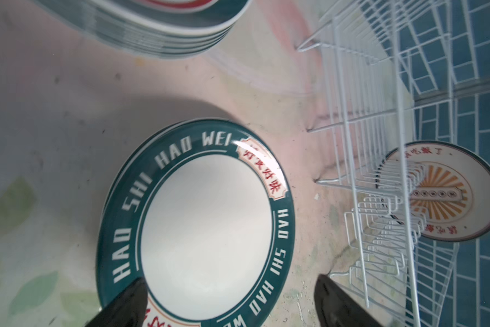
the plates at pixel 209,210 L/R of the jaws: Left
gripper advance needed to reach the plates at pixel 209,210: 9cm
